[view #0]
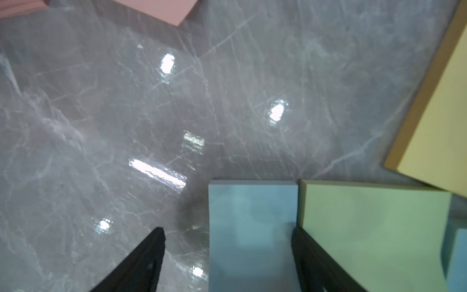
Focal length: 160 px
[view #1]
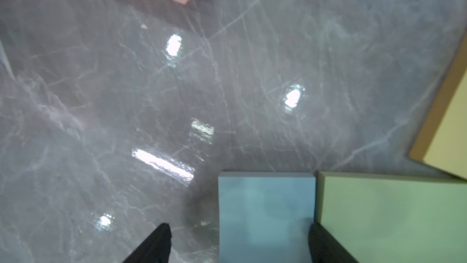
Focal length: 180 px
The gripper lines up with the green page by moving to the right.
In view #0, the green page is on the right.
